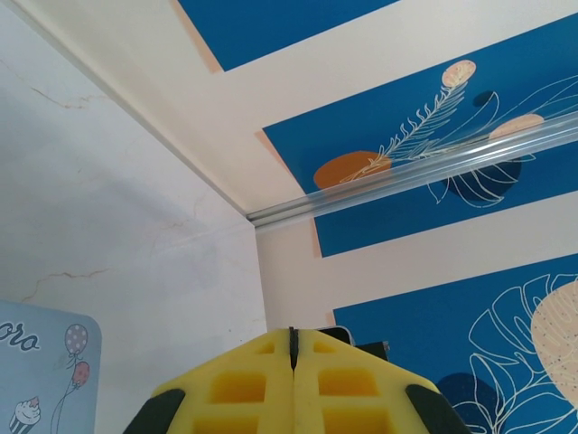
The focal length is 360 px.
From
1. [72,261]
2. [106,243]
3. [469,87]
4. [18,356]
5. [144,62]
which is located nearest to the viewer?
[18,356]

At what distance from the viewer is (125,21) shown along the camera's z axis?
38.2cm

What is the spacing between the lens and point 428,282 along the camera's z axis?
0.680m

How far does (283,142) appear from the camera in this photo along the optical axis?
0.616 m

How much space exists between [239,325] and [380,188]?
41.5cm

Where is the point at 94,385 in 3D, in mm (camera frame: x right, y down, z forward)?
(-115, 100, 207)

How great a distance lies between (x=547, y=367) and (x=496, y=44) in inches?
20.02

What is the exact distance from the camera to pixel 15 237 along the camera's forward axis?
266 mm

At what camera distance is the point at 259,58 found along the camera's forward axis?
45.7 centimetres

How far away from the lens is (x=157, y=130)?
1.731 feet

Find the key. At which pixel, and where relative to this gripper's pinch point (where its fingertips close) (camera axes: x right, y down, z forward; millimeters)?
[291, 342], offset (-1, -6, -11)

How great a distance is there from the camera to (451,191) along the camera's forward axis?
733 mm

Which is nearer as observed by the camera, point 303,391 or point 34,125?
point 303,391

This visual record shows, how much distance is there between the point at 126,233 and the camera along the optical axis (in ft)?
1.267

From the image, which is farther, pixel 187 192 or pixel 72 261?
pixel 187 192

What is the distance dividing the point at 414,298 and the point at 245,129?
44.1 centimetres

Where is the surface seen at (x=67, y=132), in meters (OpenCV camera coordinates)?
(-0.218, -0.082, 0.344)

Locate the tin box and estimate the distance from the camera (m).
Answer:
[45,371], 0.182 m

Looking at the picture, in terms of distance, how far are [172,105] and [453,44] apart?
0.403 m
